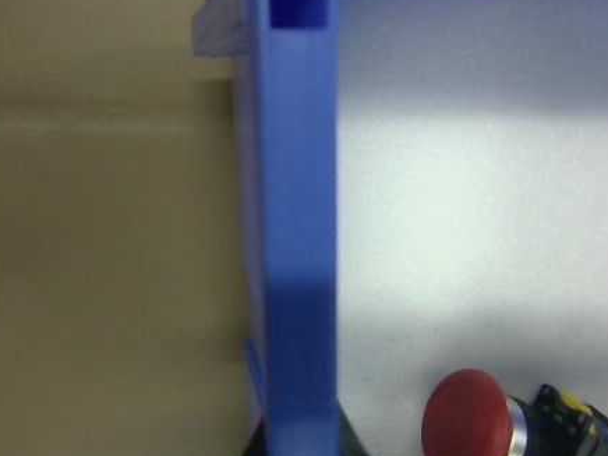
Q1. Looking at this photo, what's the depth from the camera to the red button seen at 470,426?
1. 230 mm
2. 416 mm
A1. 1. 230 mm

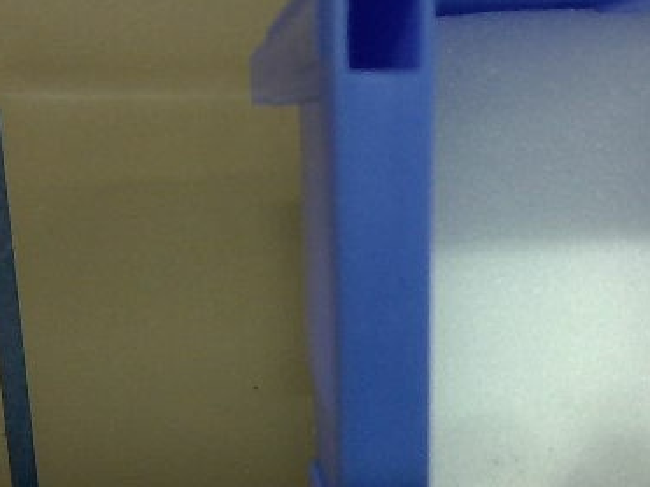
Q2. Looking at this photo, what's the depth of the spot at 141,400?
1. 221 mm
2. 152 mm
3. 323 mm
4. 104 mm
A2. 3. 323 mm

